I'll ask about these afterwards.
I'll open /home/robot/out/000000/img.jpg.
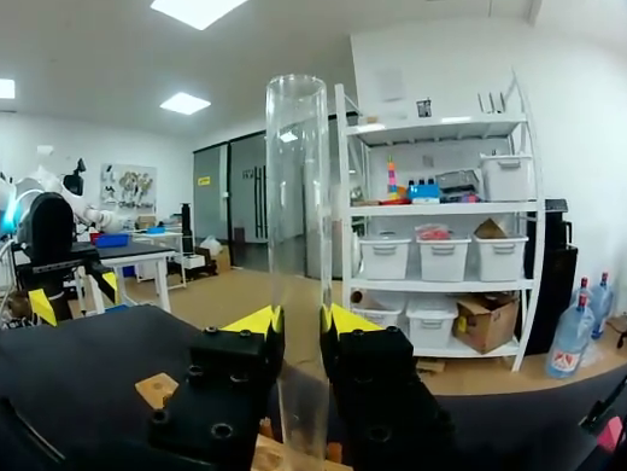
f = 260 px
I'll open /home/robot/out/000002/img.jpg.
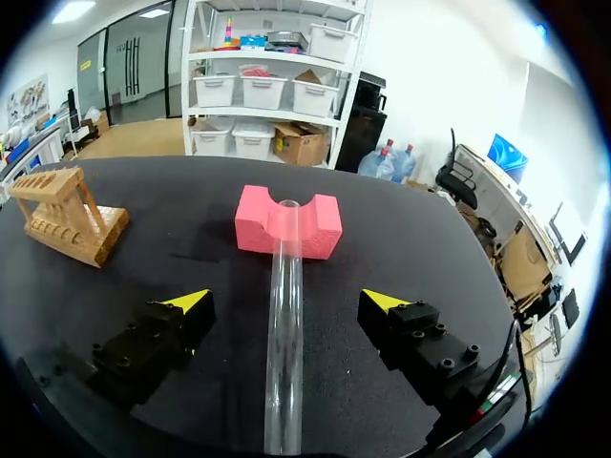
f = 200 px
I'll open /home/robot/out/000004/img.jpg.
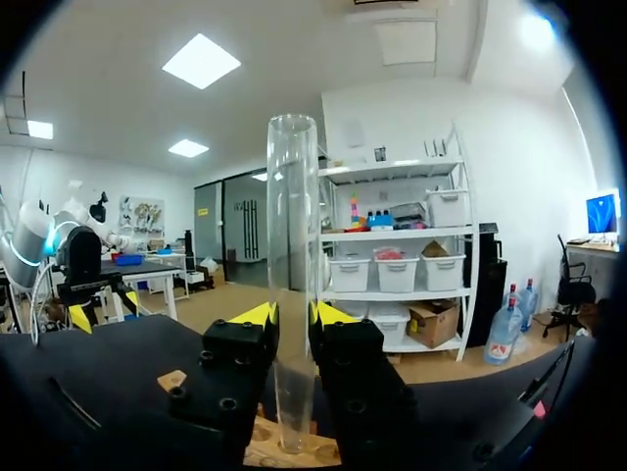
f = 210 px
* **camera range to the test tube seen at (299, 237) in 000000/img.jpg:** 0.10 meters
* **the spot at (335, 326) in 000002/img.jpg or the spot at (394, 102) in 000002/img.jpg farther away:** The spot at (394, 102) in 000002/img.jpg
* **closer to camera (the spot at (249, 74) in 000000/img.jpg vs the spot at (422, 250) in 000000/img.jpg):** The spot at (422, 250) in 000000/img.jpg
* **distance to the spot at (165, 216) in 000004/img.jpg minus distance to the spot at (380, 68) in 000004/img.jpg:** 2.83 meters
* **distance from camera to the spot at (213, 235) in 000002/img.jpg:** 0.17 meters
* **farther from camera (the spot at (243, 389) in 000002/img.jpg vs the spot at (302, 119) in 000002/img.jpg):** The spot at (302, 119) in 000002/img.jpg
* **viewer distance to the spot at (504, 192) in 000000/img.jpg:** 1.01 meters
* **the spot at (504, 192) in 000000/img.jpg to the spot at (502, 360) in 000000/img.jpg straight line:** 1.07 meters
